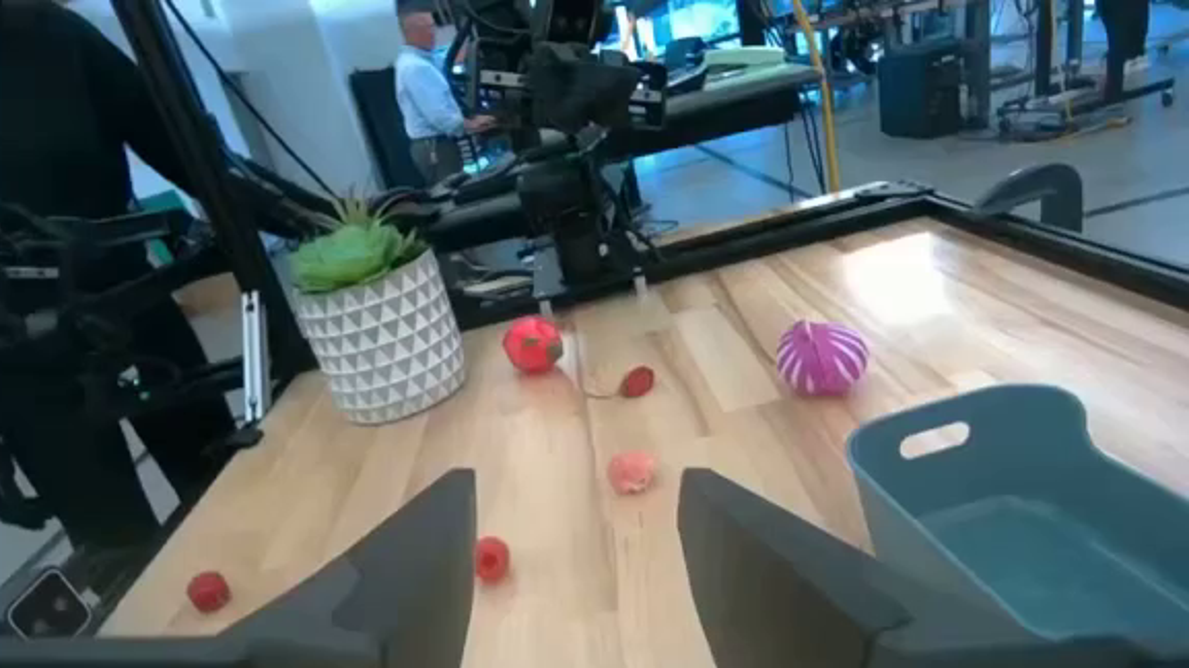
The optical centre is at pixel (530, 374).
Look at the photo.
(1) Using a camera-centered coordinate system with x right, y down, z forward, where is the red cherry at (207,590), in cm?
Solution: (-19.7, 13.3, 41.2)
